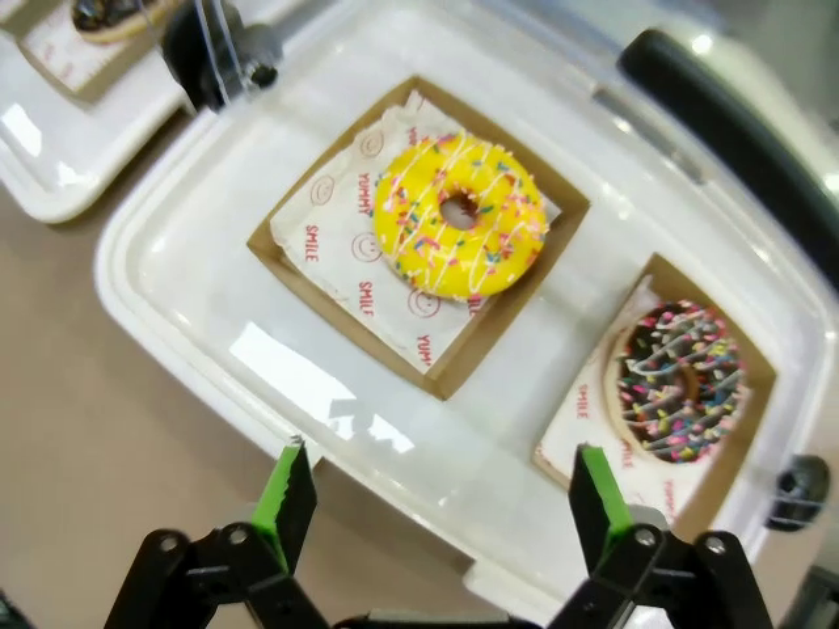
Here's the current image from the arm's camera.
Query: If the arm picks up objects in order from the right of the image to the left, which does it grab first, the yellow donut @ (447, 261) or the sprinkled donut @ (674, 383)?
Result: The sprinkled donut.
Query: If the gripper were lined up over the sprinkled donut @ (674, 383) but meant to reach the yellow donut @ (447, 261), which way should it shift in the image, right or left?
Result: Left.
